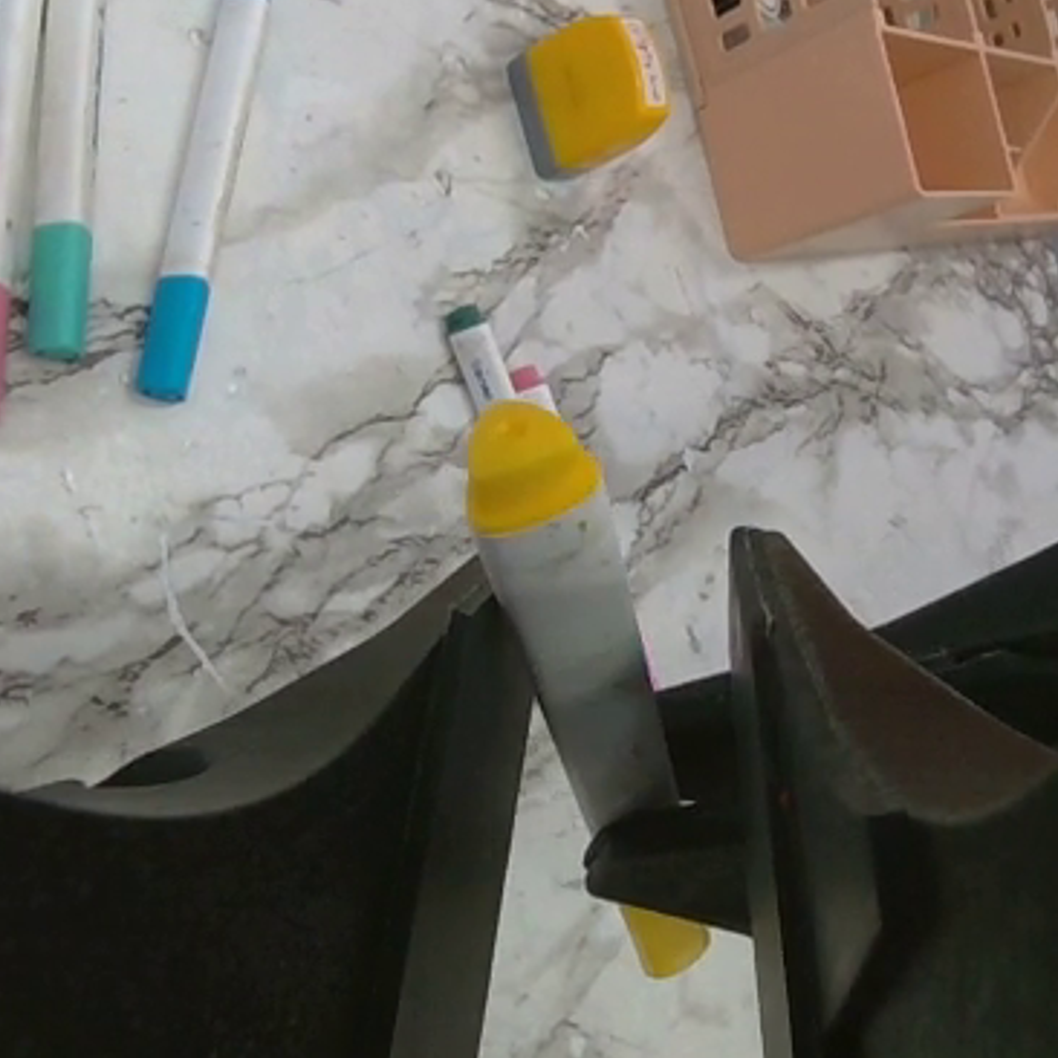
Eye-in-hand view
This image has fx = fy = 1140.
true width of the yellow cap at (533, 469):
1.2 centimeters.
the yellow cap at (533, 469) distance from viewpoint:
10.3 centimeters.
